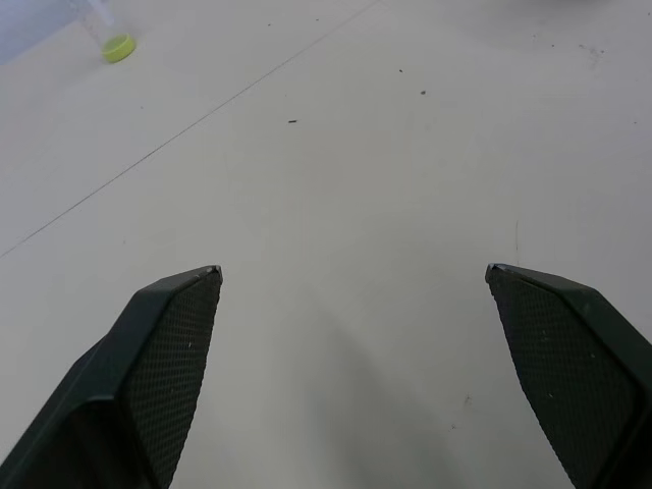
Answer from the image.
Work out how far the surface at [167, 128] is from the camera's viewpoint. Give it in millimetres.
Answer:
324
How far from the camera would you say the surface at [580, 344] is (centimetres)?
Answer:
6.7
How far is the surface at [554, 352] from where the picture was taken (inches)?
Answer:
2.9
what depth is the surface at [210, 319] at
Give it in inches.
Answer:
3.7
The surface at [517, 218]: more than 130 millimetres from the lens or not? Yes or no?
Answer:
yes
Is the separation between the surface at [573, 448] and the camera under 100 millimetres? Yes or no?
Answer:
yes
